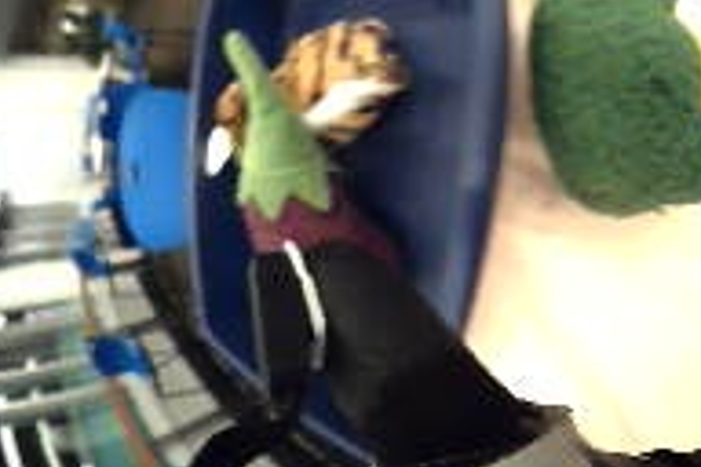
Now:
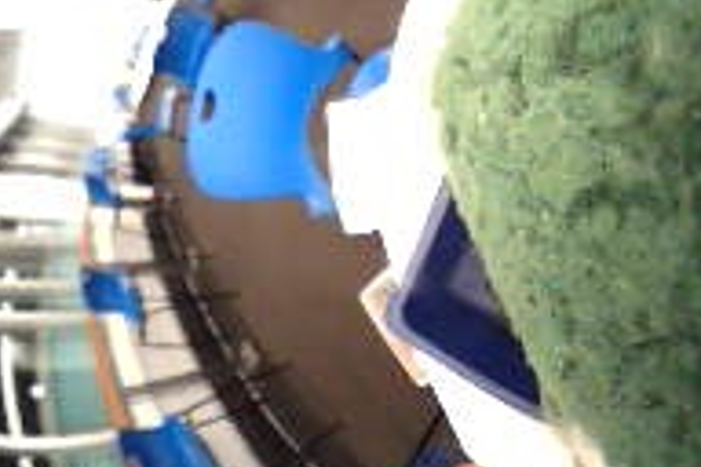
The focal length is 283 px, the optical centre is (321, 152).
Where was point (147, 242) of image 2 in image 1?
[146, 301]
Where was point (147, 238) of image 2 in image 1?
[145, 297]
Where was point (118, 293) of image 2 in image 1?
[126, 354]
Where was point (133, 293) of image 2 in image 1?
[140, 351]
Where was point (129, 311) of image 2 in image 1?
[140, 369]
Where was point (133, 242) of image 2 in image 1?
[133, 304]
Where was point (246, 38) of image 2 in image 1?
[145, 102]
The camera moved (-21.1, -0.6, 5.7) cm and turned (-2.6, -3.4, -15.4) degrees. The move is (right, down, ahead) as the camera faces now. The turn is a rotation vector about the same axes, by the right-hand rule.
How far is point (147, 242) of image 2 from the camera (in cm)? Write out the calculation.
Match in image 1: (146, 301)
Lens distortion: too large to triangulate
Depth by eye ≈ 237.0 cm
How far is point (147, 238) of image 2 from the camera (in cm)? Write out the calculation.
Match in image 1: (145, 297)
Lens distortion: too large to triangulate
Depth by eye ≈ 241.3 cm
